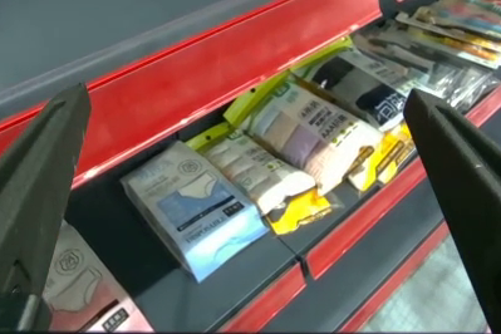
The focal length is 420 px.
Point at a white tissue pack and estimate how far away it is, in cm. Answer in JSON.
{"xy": [199, 211], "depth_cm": 57.0}
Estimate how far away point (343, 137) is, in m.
0.626
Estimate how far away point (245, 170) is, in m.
0.631
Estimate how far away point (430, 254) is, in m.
1.080
